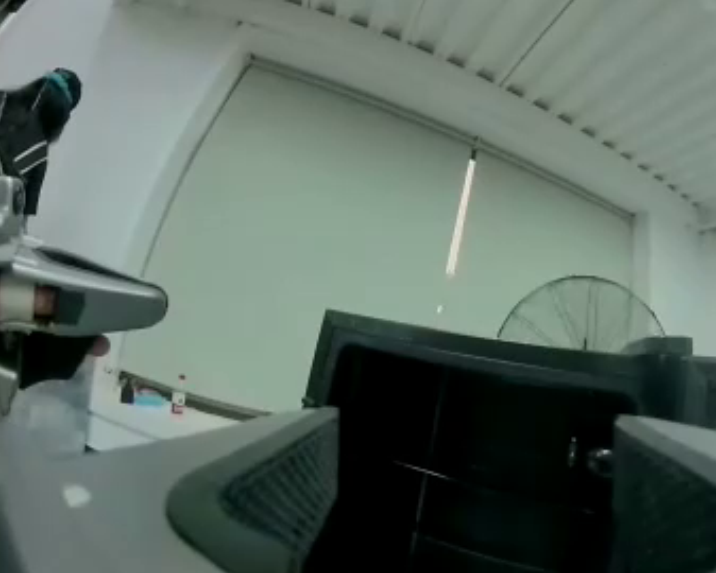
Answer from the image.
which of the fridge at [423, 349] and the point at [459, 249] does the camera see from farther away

The point at [459, 249].

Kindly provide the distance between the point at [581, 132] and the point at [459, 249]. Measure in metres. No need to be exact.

1.4 meters.

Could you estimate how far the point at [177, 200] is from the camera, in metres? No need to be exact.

2.0 meters.

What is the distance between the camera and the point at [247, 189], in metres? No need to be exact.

2.0 meters.

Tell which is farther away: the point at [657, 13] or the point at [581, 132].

The point at [581, 132].

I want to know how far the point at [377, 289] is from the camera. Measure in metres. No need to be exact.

2.0 meters.

